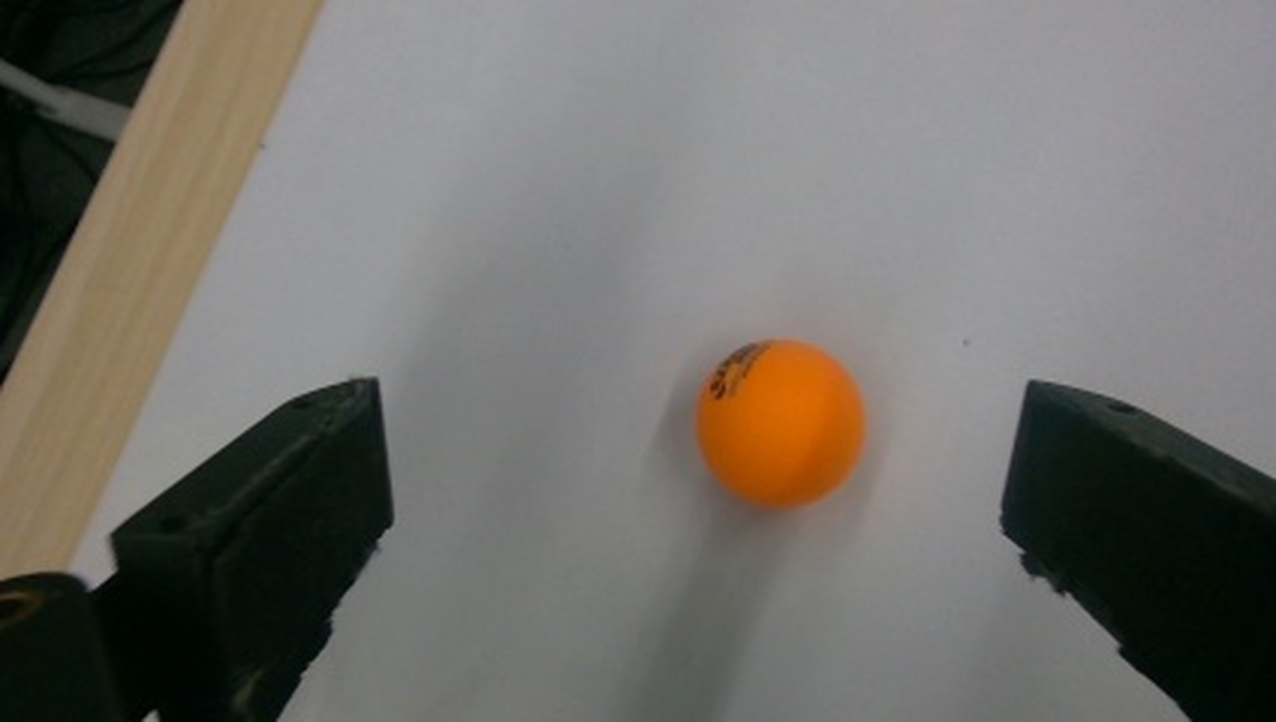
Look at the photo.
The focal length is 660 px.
The distance from the camera to the orange ball @ x=780, y=404 is 14.4 centimetres.
To grasp the orange ball @ x=780, y=404, the gripper must open about 3.8 centimetres.
